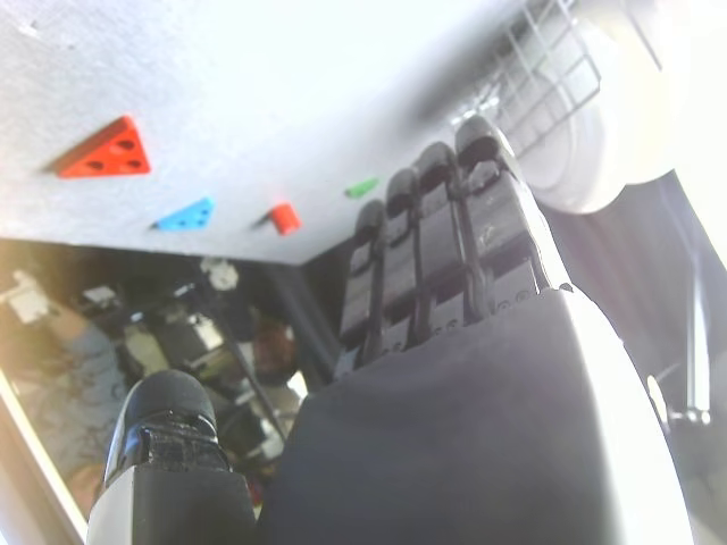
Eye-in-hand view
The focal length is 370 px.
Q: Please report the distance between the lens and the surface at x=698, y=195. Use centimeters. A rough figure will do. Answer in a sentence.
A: The estimated depth of the surface at x=698, y=195 from the camera is 47 cm.
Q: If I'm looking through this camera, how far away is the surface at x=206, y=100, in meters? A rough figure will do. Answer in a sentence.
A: The surface at x=206, y=100 lies at roughly 0.22 m from the camera.
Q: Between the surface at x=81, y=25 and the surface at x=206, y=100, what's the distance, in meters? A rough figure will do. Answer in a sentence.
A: The actual distance between the surface at x=81, y=25 and the surface at x=206, y=100 is close to 0.08 m.
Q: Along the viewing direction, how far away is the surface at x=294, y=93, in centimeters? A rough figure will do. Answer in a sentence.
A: The surface at x=294, y=93 sits 26 cm from the camera.
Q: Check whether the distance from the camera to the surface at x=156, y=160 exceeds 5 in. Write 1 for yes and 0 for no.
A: 1
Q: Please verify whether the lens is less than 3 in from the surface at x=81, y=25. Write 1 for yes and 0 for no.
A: 0
